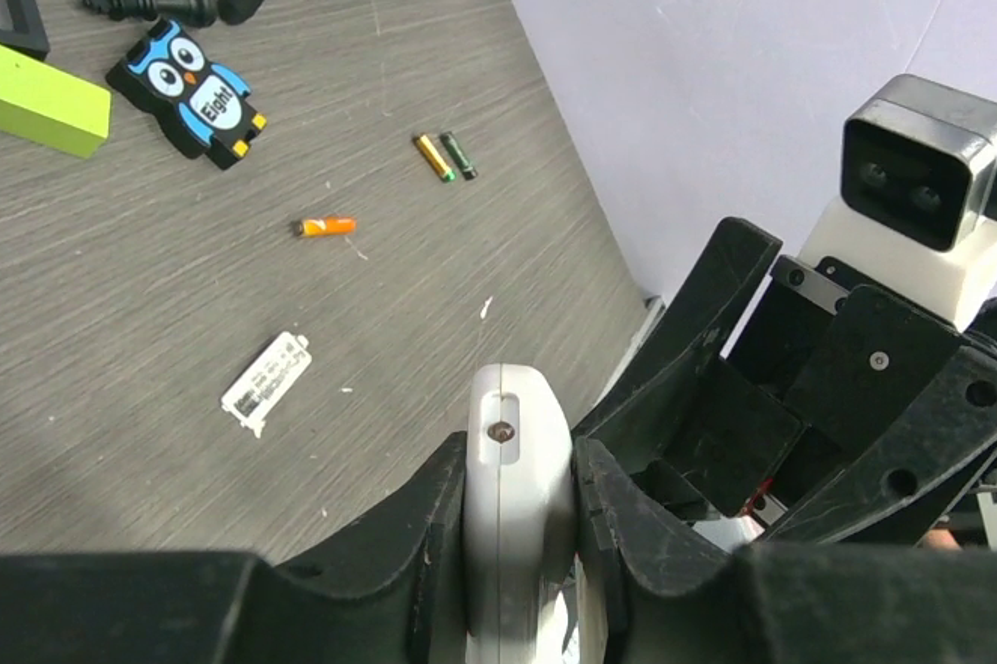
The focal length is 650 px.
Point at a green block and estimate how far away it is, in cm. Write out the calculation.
Position in the image: (18, 97)
Edge pixels: (20, 136), (45, 65)
Apparent span = sqrt((45 - 20)^2 + (136 - 65)^2) = 75 px
Real span: about 3.3 cm
Distance from the camera = focal length * real span / apparent span = 650 * 3.3 / 75 = 28.6 cm
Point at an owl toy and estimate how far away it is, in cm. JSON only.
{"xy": [178, 86], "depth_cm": 33.6}
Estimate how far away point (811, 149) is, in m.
0.670
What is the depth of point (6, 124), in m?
0.280
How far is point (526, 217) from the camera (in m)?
0.621
